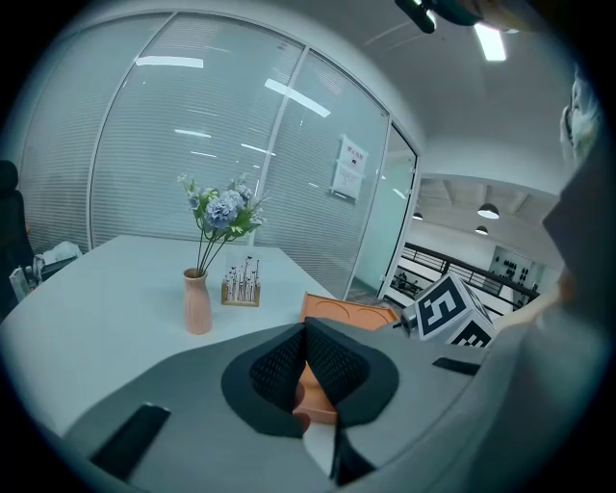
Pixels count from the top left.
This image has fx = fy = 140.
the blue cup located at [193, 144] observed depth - Blue cup not found.
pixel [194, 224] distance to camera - 711 millimetres.
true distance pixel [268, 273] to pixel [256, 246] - 377 millimetres.
